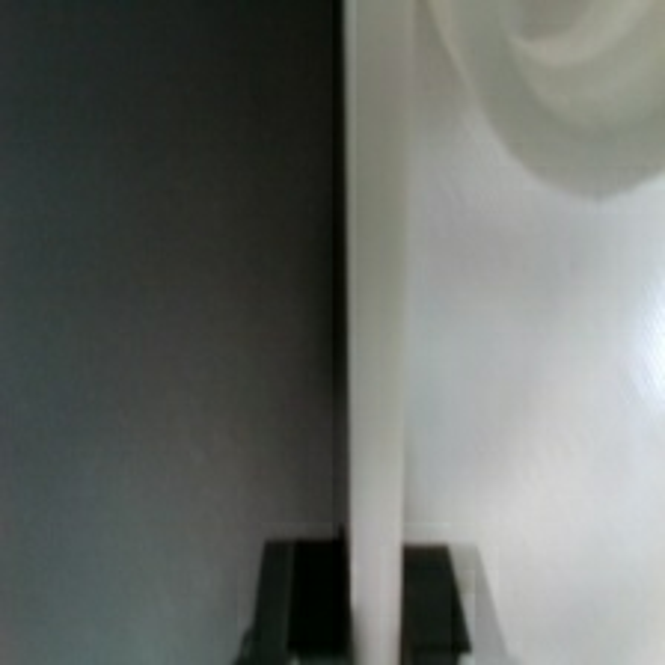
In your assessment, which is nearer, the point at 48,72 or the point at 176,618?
the point at 48,72

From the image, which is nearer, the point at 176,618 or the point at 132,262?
the point at 132,262

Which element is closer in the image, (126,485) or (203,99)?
(203,99)

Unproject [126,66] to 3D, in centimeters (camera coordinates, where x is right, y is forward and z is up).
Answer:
(-3.6, 7.9, 2.5)

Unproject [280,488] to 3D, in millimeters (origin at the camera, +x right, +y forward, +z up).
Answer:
(-12, 100, -19)

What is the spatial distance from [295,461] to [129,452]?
0.04 meters

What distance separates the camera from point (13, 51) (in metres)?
0.08

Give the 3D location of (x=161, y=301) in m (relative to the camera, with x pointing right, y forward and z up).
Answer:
(-0.034, 0.090, 0.003)

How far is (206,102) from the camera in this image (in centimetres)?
8.0

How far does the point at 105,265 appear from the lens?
0.290 ft

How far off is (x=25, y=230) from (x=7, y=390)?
2.2 cm

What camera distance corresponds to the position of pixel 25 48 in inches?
3.11

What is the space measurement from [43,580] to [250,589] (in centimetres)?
4.9

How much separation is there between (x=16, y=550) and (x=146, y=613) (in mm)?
30

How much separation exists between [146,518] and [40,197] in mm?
43

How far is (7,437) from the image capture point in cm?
9.9

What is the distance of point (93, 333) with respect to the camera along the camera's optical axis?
0.303 feet

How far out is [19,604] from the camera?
11.2 centimetres

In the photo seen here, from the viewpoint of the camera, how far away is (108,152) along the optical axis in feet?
0.27

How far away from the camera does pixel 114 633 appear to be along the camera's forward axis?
4.44 inches
